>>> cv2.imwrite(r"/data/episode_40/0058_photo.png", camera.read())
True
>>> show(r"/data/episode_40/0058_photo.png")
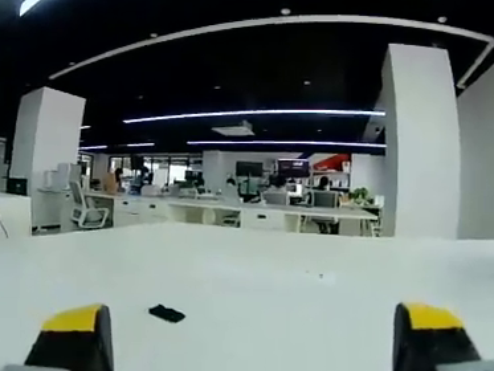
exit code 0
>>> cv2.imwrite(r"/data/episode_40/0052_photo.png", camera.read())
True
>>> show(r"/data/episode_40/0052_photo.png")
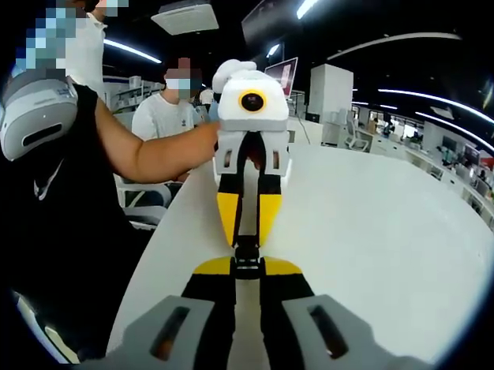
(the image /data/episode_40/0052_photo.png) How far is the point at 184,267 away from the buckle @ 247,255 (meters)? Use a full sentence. The straight-line distance between the point at 184,267 and the buckle @ 247,255 is 0.06 m.
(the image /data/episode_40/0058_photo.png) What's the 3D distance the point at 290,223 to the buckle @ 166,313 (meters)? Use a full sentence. Going straight from the point at 290,223 to the buckle @ 166,313 covers 2.23 m.
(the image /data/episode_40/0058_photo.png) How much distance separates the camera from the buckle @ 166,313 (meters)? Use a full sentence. The distance from the camera to the buckle @ 166,313 is 0.30 m.
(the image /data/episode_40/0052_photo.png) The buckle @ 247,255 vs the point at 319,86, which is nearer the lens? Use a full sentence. Measured from the camera, the closer of the buckle @ 247,255 and the point at 319,86 is the buckle @ 247,255.
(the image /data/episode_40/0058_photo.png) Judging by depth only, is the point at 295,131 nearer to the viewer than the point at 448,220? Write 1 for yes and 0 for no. 0
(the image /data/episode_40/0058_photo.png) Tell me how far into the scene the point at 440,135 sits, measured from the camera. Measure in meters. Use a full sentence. The point at 440,135 is at a depth of 2.03 m.
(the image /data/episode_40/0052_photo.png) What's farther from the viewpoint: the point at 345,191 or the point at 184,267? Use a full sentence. In terms of distance to the camera, between the point at 345,191 and the point at 184,267 the larger belongs to the point at 345,191.
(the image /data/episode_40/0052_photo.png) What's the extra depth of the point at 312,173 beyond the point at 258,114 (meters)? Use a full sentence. Behind the point at 258,114, at a greater camera distance, sits the point at 312,173, by 0.21 m.
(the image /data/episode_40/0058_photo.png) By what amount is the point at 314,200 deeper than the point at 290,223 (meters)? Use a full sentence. Along the optical axis, the point at 314,200 is offset behind the point at 290,223 by 1.46 m.
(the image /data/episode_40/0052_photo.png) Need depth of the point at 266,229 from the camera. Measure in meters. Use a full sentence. The depth of the point at 266,229 is 0.14 m.
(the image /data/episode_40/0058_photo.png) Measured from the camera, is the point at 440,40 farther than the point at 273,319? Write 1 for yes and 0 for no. 1
